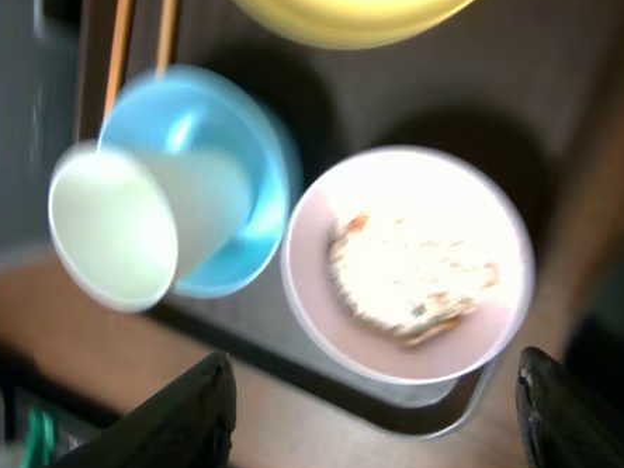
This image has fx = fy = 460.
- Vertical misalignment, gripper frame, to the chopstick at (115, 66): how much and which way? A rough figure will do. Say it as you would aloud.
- four centimetres up
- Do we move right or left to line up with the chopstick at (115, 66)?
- left
